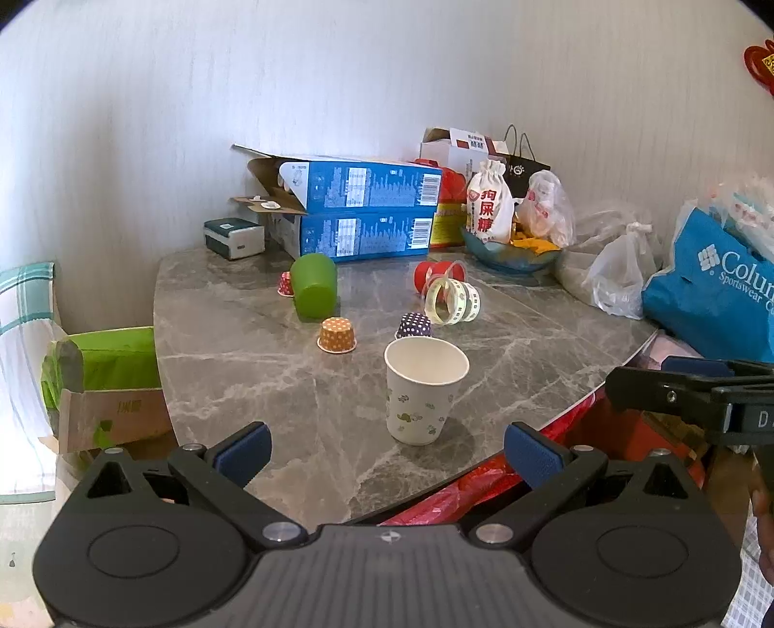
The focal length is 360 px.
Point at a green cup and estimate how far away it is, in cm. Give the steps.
Location: (313, 273)
Endpoints: (291, 286), (336, 286)
Size in pixels = 336 - 291 = 45 px
Real size ≈ 6.4 cm
Depth = focal length × real size / size in pixels = 360 × 6.4 / 45 = 51.2 cm
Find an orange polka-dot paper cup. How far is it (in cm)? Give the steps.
Location: (337, 334)
Endpoints: (336, 317), (336, 353)
Size in pixels = 353 - 317 = 36 px
Real size ≈ 4.5 cm
Depth = focal length × real size / size in pixels = 360 × 4.5 / 36 = 45.0 cm
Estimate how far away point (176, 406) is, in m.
0.32
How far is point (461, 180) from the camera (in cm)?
82.8
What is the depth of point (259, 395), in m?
0.35
